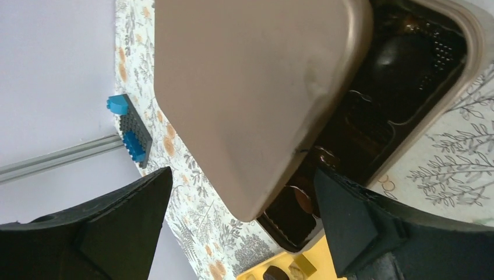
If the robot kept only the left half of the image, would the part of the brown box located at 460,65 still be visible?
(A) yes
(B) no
(B)
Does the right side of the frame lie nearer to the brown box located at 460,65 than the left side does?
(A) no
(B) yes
(B)
